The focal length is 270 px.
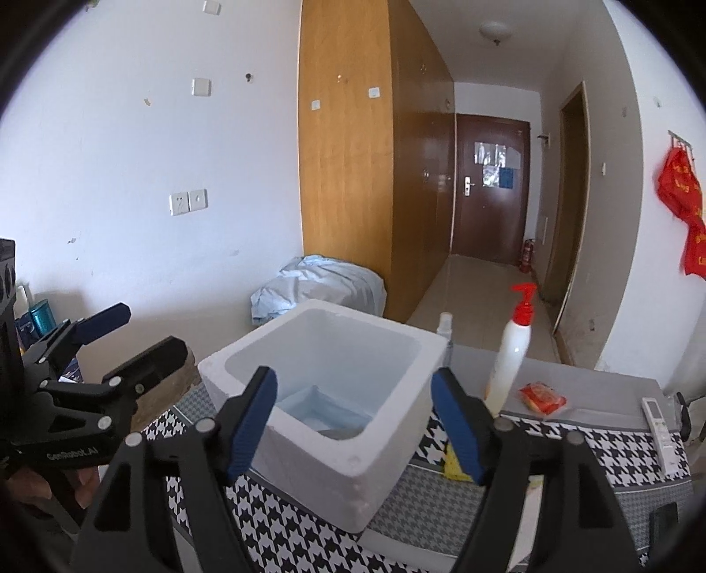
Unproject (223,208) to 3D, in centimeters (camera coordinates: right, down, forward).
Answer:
(-59.9, -42.4, 109.9)

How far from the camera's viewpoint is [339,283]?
1.385 meters

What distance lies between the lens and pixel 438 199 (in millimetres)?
2411

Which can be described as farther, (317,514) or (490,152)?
(490,152)

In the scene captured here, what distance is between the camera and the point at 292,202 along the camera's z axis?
1.508 meters

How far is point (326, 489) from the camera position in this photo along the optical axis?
16.3 centimetres

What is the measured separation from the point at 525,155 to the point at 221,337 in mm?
3870

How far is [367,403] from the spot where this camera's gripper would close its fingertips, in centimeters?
21.4

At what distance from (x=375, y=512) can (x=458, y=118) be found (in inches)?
158.35

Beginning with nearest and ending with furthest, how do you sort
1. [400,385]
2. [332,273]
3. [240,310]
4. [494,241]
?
[400,385] → [240,310] → [332,273] → [494,241]

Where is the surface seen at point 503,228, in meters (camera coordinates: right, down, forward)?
(2.061, -0.980, 3.214)

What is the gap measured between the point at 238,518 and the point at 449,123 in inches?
138.34

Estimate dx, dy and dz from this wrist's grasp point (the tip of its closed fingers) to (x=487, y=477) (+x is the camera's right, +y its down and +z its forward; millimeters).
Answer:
(39, 17, -68)

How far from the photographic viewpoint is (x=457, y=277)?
2.894 meters

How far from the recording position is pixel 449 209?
3125mm

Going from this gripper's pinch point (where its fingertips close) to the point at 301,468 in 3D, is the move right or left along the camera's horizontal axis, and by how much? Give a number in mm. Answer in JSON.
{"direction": "left", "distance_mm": 39}

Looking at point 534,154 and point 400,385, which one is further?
point 534,154

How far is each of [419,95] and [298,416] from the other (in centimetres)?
197.6

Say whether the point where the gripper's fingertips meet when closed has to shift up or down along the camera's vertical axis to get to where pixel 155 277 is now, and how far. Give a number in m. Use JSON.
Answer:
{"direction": "up", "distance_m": 0.124}

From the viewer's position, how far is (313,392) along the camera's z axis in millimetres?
333

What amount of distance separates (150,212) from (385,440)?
1.098 meters

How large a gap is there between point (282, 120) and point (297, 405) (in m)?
1.500

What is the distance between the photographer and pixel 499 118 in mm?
2593

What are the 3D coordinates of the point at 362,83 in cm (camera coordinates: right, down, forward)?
(5.0, -114.1, 108.8)

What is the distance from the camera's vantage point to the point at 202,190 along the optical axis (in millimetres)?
969

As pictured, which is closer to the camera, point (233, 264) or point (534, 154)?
point (233, 264)

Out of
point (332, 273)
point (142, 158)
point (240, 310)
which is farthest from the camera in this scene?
point (332, 273)
